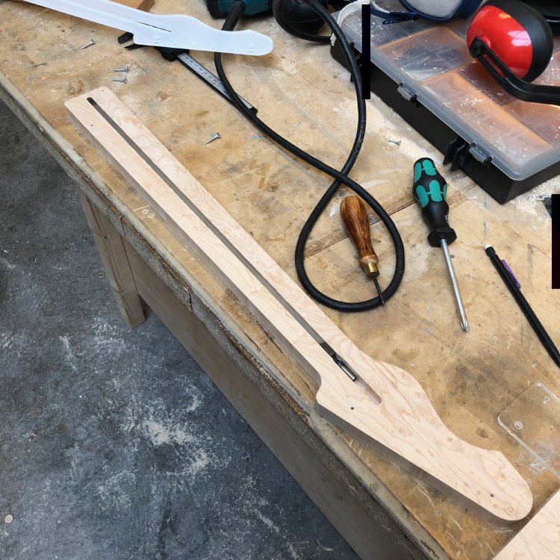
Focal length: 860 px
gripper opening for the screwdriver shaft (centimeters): 0.5
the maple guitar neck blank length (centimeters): 59.8
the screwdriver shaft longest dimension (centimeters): 9.9
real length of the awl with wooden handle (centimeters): 12.4
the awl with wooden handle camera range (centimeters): 92.8
